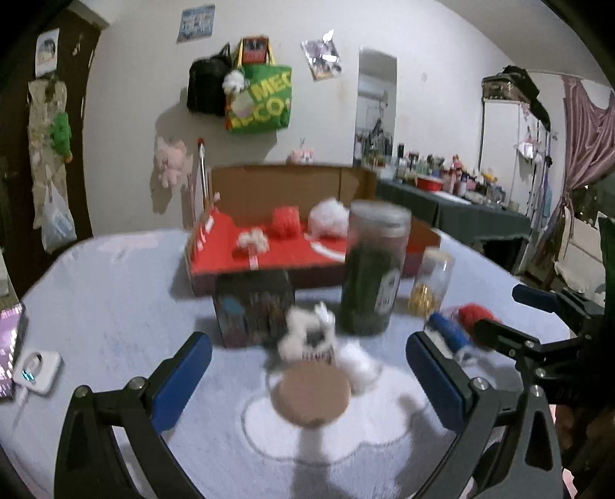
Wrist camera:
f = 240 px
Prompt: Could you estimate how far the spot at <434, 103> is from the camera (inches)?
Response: 49.4in

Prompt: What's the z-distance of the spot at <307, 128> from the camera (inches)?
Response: 47.0in

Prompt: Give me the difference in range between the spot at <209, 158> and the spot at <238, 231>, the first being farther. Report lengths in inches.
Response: 26.2in

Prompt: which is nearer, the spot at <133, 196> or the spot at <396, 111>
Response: the spot at <133, 196>

